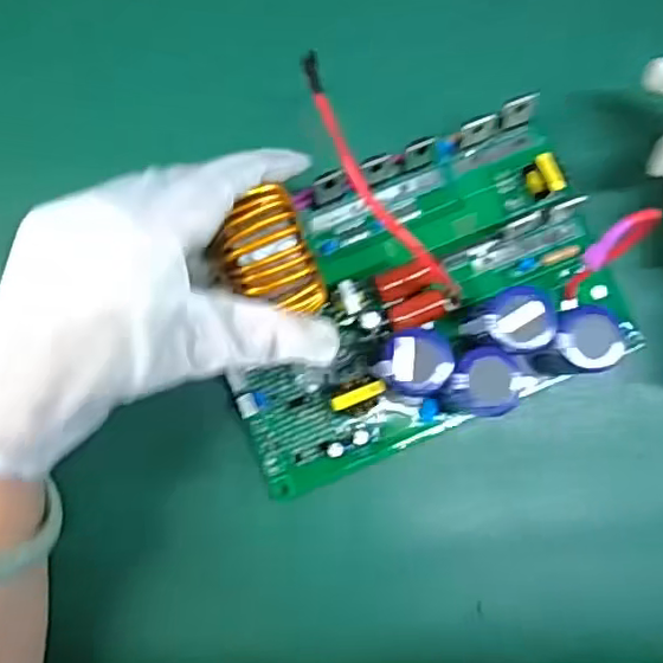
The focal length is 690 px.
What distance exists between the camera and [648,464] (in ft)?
1.196

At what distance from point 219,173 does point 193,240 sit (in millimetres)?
32

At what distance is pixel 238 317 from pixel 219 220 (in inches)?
1.58

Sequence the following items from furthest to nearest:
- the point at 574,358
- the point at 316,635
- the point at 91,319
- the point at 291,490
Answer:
1. the point at 316,635
2. the point at 291,490
3. the point at 574,358
4. the point at 91,319

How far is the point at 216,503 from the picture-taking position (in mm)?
363

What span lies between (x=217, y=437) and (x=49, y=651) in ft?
0.401

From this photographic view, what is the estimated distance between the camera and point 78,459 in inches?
13.37

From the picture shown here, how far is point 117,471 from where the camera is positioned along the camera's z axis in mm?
347

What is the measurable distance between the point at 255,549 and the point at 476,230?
0.666 ft

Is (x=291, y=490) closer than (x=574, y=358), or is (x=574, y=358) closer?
(x=574, y=358)

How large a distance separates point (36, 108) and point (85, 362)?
0.364 metres

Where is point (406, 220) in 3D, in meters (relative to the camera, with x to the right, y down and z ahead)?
(0.038, -0.056, 0.350)

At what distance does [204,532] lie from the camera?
14.18 inches

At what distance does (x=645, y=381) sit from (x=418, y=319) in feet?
0.414

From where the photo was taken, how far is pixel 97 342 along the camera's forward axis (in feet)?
0.812

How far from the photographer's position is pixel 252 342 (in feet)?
0.928

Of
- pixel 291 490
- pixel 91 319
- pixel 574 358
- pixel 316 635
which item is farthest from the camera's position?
pixel 316 635

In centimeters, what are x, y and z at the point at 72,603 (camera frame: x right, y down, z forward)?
(-12.1, 12.6, 32.4)

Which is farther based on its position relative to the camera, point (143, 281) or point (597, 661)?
point (597, 661)

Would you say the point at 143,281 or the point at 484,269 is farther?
the point at 484,269

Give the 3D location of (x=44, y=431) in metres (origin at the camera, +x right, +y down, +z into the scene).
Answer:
(-0.104, 0.036, 0.249)

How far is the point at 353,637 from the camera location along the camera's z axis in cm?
37.5

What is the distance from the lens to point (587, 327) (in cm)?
29.8
